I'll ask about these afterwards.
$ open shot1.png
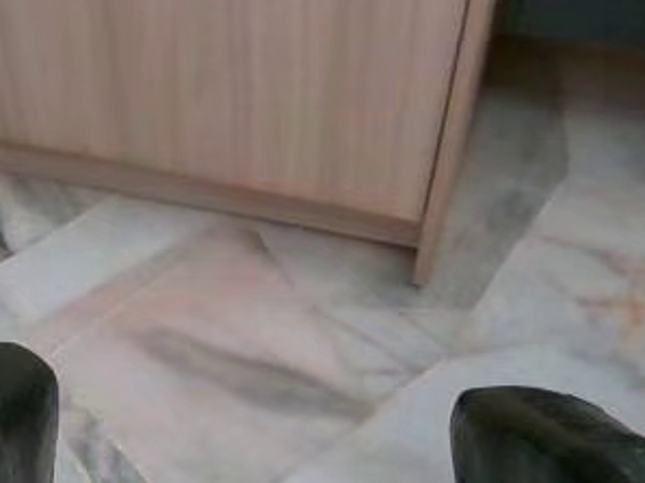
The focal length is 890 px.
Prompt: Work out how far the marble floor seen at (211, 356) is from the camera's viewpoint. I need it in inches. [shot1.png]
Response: Approximately 34.4 in.

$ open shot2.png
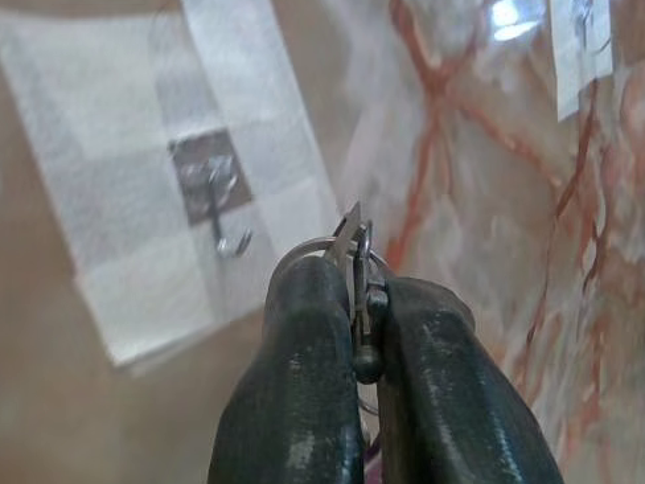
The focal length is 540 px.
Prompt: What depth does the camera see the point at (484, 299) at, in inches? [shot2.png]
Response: Close to 10.8 in.

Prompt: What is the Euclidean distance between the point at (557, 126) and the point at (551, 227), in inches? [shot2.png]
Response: Just about 2.4 in.

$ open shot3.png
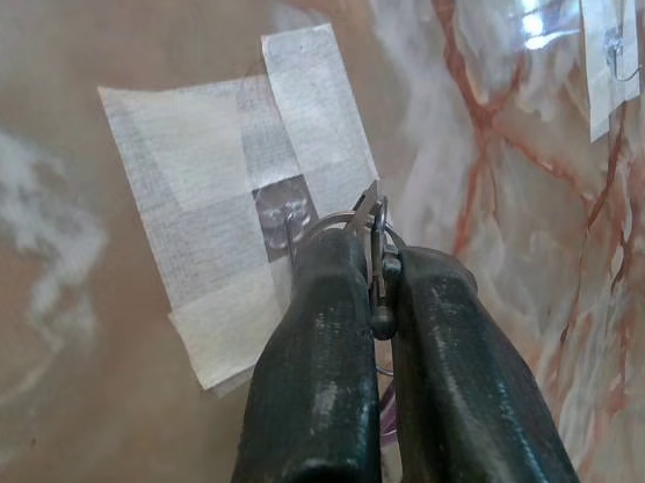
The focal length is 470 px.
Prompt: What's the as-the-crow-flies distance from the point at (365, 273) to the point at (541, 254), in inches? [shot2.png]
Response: Around 9.9 in.

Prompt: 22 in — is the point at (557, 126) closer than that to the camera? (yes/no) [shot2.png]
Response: Yes.

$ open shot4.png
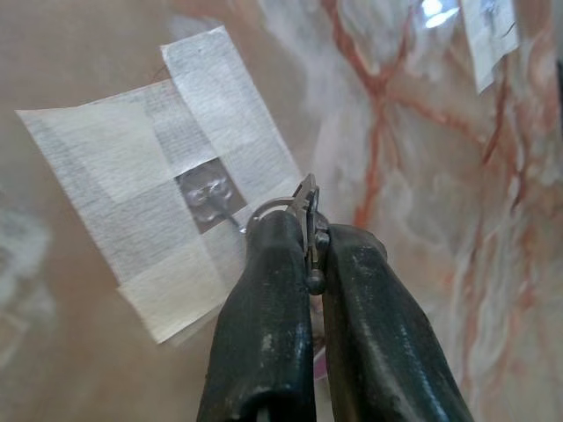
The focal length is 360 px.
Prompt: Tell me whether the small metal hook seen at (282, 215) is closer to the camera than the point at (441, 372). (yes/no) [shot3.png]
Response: No.

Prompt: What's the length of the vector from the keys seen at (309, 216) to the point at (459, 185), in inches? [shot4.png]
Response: The distance is about 7.8 in.

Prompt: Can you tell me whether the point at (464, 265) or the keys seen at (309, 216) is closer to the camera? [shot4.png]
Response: The closer one is the keys seen at (309, 216).

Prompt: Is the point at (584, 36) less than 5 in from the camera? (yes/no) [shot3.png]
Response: No.

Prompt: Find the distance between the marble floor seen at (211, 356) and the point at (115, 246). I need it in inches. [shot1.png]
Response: I'd say 7.9 in.

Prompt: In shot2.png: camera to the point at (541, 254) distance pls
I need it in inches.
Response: Estimated at 12.6 in.

